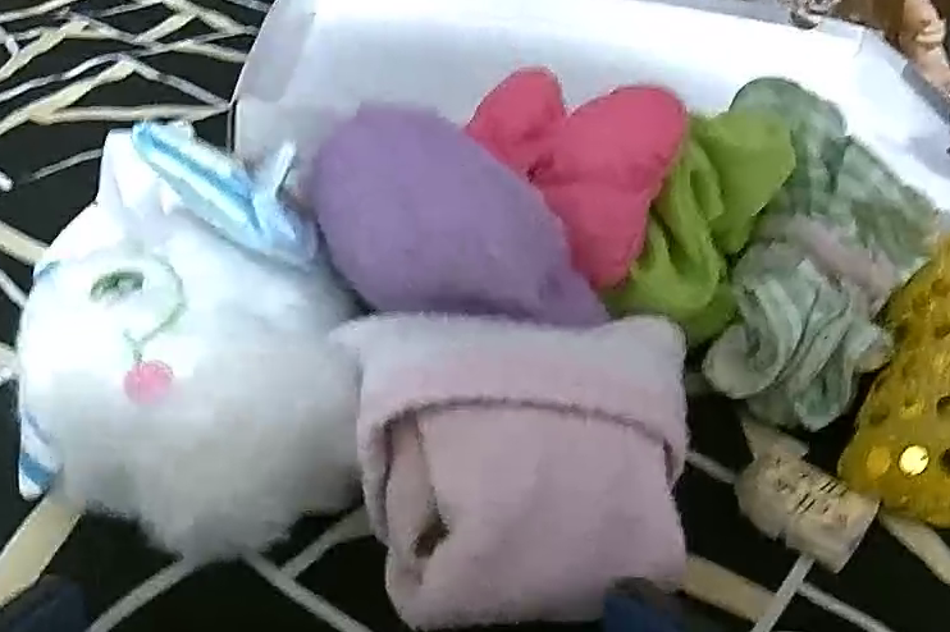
Query: Width of the pink cloth at (517, 456) greater than 10 centimeters?
Result: no
Query: what is distance of the pink cloth at (517, 456) to the camera
Result: approx. 15.9 centimeters
Query: Of the mauve cloth at (424, 219) and the white box at (368, 28), which one is farther from the camera?
Result: the white box
Query: What's the length of the vector from the white box at (368, 28) to the mauve cloth at (424, 219)?
Result: approx. 28.9 centimeters
